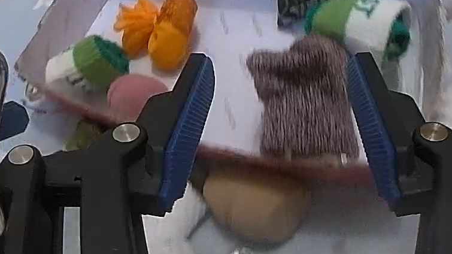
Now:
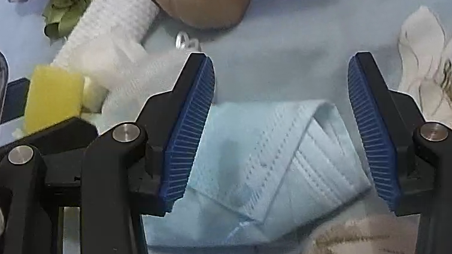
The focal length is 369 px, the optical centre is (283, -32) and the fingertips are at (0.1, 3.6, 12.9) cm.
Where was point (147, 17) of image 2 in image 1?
[195, 214]
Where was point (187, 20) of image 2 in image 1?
[241, 233]
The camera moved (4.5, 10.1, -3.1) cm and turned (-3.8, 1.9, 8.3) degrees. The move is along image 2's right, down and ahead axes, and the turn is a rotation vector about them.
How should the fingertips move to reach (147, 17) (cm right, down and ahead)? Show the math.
Match in image 1: (195, 214)
Lens distortion: too large to triangulate
Estimated depth ≈ 20.3 cm
Right of the camera ≈ -7.9 cm
Down from the camera ≈ 2.9 cm
From the fingertips = (right, down, depth) − fingertips = (-7.9, 2.9, 20.3) − (0.1, 3.6, 12.9) = (-8.0, -0.7, 7.4) cm
Between the fingers? no
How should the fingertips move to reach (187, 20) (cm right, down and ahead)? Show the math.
Match in image 1: (241, 233)
Lens distortion: too large to triangulate
Estimated depth ≈ 19.3 cm
Right of the camera ≈ -5.2 cm
Down from the camera ≈ 2.8 cm
From the fingertips = (right, down, depth) − fingertips = (-5.2, 2.8, 19.3) − (0.1, 3.6, 12.9) = (-5.3, -0.8, 6.4) cm
Between the fingers? no
